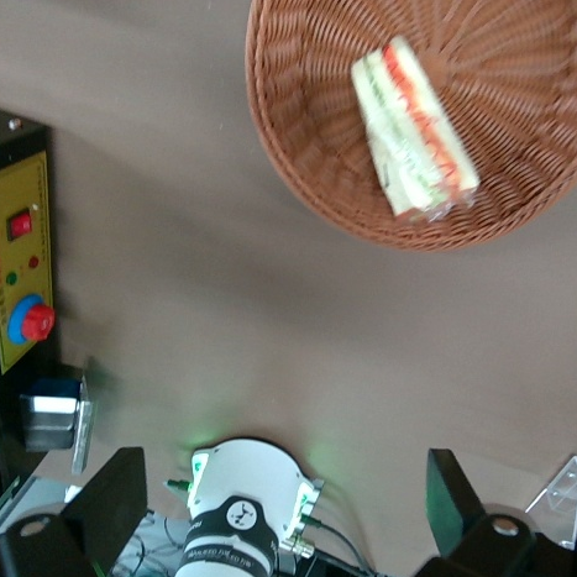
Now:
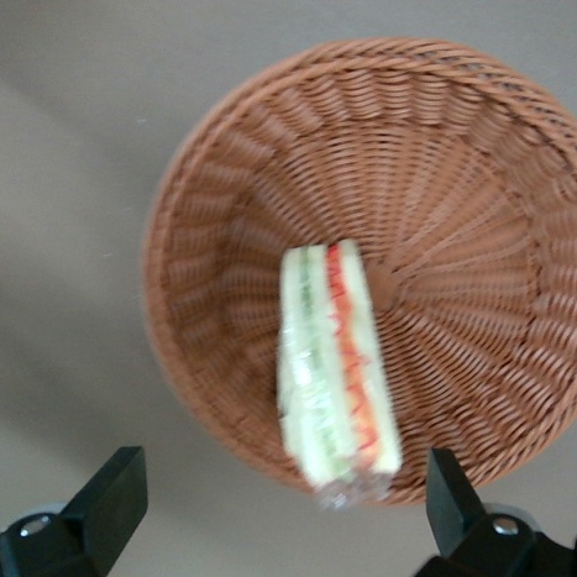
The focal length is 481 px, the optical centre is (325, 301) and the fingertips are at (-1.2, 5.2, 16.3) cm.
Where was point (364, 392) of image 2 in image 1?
[438, 140]
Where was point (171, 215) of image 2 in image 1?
[260, 67]
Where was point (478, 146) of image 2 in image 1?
out of view
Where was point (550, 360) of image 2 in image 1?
out of view
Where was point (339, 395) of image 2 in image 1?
[420, 148]
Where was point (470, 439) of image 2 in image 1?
[540, 169]
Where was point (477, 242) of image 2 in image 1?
out of view
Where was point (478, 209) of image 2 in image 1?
out of view
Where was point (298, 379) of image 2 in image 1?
[388, 146]
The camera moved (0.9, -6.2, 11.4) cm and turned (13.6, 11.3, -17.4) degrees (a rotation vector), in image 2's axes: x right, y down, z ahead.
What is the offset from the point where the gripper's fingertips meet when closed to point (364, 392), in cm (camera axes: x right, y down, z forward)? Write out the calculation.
In image 1: (438, 140)
Lens distortion: small
Corrected for the turn = (438, 140) rotated by (-13.6, -11.3, 17.4) degrees = (363, 285)
Disparity in y = 285 - 392 = -107 px
Pixels from centre = 285 - 301 = -16 px
Depth = (focal length × move down - pixels from centre × move ahead) / disparity = (481 × (-6.2) - (-16) × 11.4) / (-107) = (-2982.2 - (-182.4)) / (-107) = -2799.8 / (-107) = 26.2 cm
Right of the camera = (x - centre x) × depth / focal length = (364 - 325) × 26.2 / 481 = 2.1 cm
Down from the camera = (y - centre y) × depth / focal length = (392 - 301) × 26.2 / 481 = 5.0 cm
From the fingertips = (right, down, depth) - fingertips = (2.1, 5.0, 26.2) - (-1.2, 5.2, 16.3) = (3.3, -0.2, 9.9) cm
If I closed now, would that point be between the fingertips? no
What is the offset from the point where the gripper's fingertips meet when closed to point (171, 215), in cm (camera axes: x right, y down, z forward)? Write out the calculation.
In image 1: (260, 67)
Lens distortion: small
Corrected for the turn = (260, 67) rotated by (-13.6, -11.3, 17.4) degrees = (225, 168)
Disparity in x = 225 - 171 = 54 px
Pixels from centre = 225 - 325 = -100 px
Depth = (focal length × move right - pixels from centre × move ahead) / disparity = (481 × 0.9 - (-100) × 11.4) / 54 = (432.9 - (-1140)) / 54 = 1572.9 / 54 = 29.1 cm
Right of the camera = (x - centre x) × depth / focal length = (171 - 325) × 29.1 / 481 = -9.3 cm
Down from the camera = (y - centre y) × depth / focal length = (215 - 301) × 29.1 / 481 = -5.2 cm
From the fingertips = (right, down, depth) - fingertips = (-9.3, -5.2, 29.1) - (-1.2, 5.2, 16.3) = (-8.1, -10.4, 12.8) cm
If I closed now, would that point be between the fingertips? no
